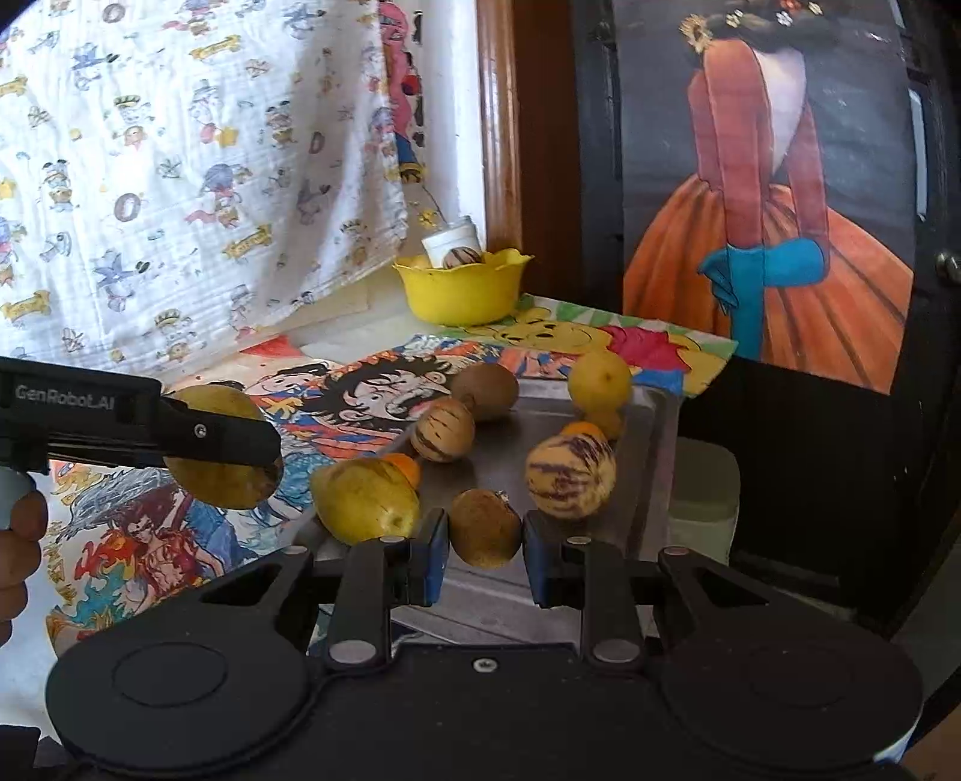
Q: Which is it in the photo: is the striped fruit seen at (572, 470) up or down from the yellow bowl seen at (475, 294)?
A: Down
Q: If the robot picked up the small round brown fruit seen at (485, 527) and carried it over to the yellow bowl seen at (475, 294), would it move up or down in the image?
A: Up
Q: Moving the small round brown fruit seen at (485, 527) so it sits at the yellow bowl seen at (475, 294): farther from the camera, or closer to the camera?
A: Farther
Q: Does the striped fruit seen at (572, 470) exceed the width that fits between gripper fingers opened to 12 centimetres? (yes/no)
A: No
Q: If someone dragged the striped fruit seen at (572, 470) to the small round brown fruit seen at (485, 527), would that drag bring the object closer to the camera or farther from it?
A: Closer
